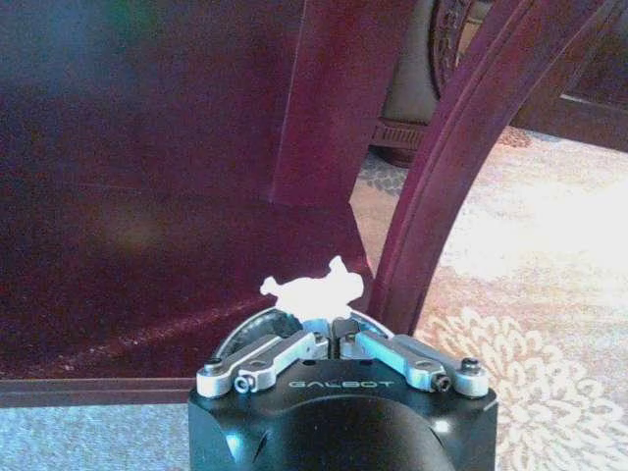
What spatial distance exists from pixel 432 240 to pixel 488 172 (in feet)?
3.286

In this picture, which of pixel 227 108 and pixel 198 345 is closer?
pixel 198 345

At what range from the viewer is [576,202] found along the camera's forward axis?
4.291 ft

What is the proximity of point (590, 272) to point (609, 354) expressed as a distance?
27.9 centimetres

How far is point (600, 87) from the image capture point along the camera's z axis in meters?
1.610

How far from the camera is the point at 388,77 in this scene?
0.706 m

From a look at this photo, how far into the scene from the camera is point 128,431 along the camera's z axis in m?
0.537

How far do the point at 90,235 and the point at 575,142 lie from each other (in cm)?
198.7

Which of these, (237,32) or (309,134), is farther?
(309,134)

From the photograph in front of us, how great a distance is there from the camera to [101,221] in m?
0.701

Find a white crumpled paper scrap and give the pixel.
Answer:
(311, 288)

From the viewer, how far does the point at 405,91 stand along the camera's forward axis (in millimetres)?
1039

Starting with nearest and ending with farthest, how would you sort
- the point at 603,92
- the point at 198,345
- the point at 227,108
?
the point at 198,345
the point at 227,108
the point at 603,92

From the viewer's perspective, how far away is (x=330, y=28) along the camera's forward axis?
63.4 cm

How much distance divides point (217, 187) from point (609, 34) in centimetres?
166.9

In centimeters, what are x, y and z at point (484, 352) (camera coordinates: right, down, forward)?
(35.0, 23.1, 76.5)

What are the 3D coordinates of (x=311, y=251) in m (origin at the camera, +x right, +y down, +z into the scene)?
(0.003, 0.028, 0.763)

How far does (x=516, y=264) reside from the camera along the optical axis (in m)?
0.992
